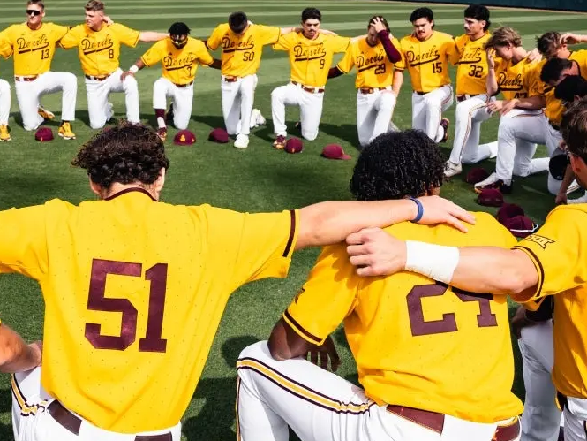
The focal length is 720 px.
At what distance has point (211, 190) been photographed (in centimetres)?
899

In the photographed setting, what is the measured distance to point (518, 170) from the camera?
10264 mm

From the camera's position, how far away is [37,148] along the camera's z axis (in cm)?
1053

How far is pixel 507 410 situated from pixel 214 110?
37.7 feet

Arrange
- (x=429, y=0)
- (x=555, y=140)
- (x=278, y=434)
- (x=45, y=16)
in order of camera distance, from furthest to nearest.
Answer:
(x=429, y=0), (x=45, y=16), (x=555, y=140), (x=278, y=434)

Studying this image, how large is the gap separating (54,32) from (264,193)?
552 centimetres

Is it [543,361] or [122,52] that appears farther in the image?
[122,52]

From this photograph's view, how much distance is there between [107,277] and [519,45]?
28.7 feet

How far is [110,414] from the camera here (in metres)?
2.80

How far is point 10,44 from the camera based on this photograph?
37.8 feet

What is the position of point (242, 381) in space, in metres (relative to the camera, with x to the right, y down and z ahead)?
(-0.25, 0.76, 3.44)

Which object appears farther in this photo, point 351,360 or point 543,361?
point 351,360

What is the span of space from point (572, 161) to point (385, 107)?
26.4 feet

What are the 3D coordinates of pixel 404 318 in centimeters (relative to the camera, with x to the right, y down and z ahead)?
(44, 40, 303)

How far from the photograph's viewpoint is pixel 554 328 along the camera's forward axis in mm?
3551

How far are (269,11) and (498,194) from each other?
24.8 metres

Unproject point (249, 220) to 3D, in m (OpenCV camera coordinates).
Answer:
(-0.19, 0.00, 3.05)

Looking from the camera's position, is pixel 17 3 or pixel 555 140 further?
pixel 17 3

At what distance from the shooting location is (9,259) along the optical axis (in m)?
2.80

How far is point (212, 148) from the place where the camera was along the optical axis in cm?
1117

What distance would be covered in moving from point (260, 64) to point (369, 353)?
15891 mm

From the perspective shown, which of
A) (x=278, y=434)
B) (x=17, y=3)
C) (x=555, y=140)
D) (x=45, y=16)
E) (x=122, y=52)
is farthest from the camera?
(x=17, y=3)

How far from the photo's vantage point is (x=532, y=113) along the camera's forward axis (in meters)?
9.62
